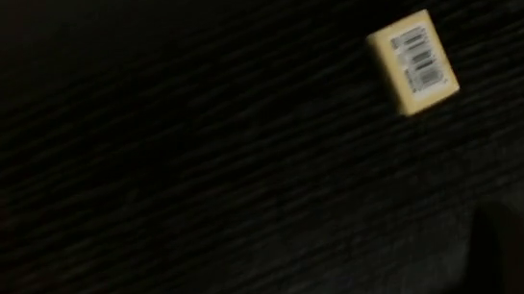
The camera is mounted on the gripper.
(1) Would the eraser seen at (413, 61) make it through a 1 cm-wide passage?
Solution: no
